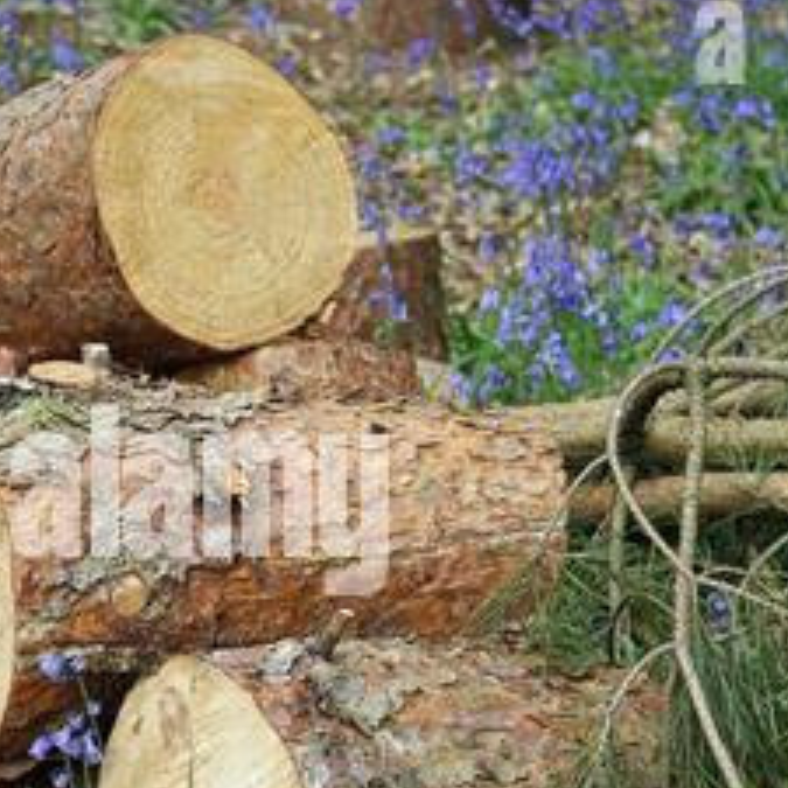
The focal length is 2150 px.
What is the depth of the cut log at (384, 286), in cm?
445.7
